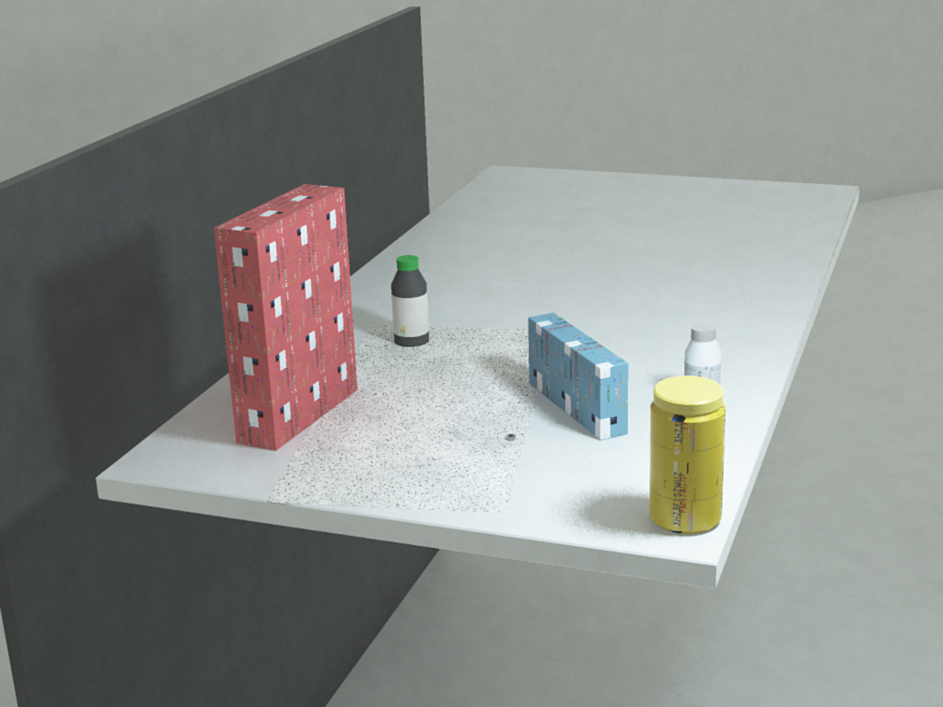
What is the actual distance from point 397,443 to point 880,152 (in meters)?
4.299

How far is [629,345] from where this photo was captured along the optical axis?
78.70 inches

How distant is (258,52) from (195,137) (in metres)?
2.470

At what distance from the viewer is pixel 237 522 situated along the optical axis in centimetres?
232.9

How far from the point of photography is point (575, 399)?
69.58 inches

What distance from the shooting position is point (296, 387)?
1747 mm

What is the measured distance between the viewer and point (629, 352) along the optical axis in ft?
6.487

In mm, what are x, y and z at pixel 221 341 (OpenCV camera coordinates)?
(-379, -17, 2223)

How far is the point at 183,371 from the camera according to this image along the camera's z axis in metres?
2.124

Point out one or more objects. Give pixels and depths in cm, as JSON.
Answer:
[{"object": "jar", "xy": [687, 454], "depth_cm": 147.1}, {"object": "box", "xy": [286, 313], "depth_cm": 170.6}]

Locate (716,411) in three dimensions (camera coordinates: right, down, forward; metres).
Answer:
(0.246, 0.058, 1.470)

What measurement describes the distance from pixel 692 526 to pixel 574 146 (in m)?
3.651

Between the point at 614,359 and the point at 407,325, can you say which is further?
the point at 407,325

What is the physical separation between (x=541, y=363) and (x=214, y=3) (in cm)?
286.9

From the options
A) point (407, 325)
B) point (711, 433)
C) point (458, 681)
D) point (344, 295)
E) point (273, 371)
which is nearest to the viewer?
point (711, 433)

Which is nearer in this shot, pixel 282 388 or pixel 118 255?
pixel 282 388

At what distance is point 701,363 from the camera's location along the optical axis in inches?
69.25

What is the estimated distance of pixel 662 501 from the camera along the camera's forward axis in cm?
150.4
